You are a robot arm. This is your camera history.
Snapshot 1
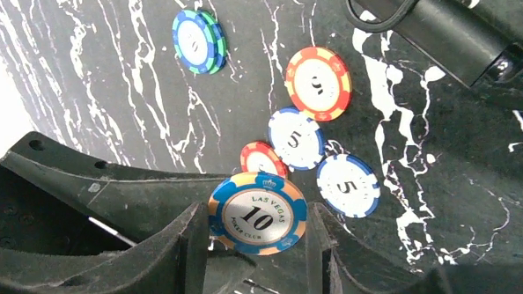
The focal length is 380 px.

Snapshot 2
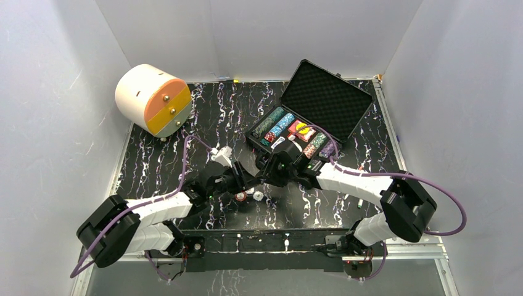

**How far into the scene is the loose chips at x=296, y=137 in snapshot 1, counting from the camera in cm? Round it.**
about 23 cm

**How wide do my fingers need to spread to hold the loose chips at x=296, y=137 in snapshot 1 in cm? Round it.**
about 4 cm

